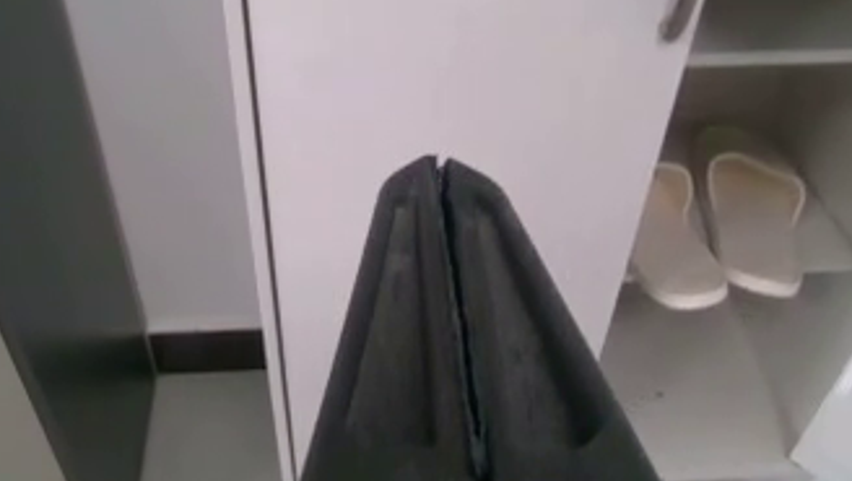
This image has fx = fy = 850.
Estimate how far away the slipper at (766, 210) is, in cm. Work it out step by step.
Actual size ≈ 8.6 cm
Edge pixels: (706, 217), (804, 207)
Size in the image = sqrt((804 - 706)^2 + (217 - 207)^2) = 99 px
Depth = focal length * actual size / size in the image = 850 * 8.6 / 99 = 73.8 cm
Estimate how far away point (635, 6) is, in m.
0.447
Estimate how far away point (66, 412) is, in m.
0.686
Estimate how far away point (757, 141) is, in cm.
78.3
